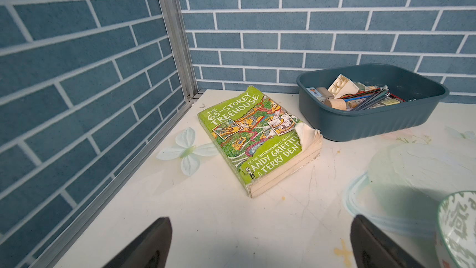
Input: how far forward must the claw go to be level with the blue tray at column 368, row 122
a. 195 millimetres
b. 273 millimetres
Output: a
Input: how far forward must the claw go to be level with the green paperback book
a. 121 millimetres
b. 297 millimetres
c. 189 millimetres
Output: c
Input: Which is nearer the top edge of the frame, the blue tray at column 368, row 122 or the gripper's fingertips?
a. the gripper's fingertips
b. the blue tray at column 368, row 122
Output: b
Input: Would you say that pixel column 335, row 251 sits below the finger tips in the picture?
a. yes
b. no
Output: a
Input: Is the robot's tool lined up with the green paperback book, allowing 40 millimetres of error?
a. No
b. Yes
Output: a
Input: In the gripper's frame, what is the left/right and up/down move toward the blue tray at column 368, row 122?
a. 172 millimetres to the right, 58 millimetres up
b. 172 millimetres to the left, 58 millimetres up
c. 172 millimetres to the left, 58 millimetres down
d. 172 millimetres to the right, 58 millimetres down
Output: d
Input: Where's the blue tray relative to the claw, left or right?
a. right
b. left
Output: a
